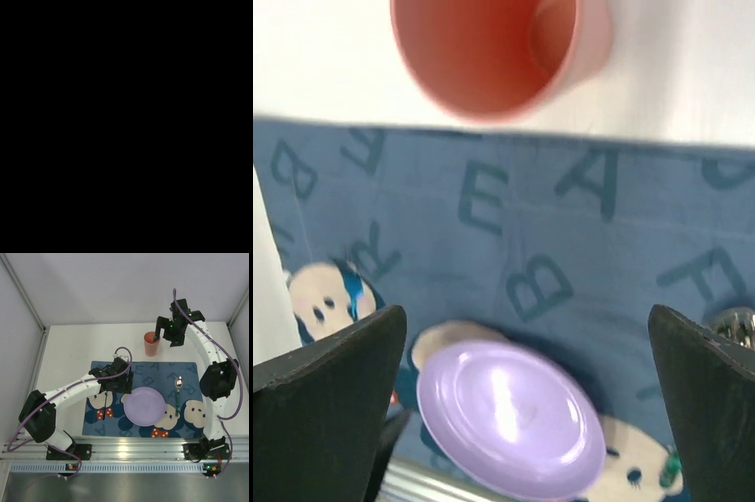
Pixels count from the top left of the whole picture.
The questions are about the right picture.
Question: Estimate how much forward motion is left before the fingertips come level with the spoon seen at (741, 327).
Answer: 6.0 cm

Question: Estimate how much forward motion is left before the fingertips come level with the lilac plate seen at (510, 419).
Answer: 6.2 cm

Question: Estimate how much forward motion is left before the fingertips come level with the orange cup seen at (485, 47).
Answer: 15.8 cm

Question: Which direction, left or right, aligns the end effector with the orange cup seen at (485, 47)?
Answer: left

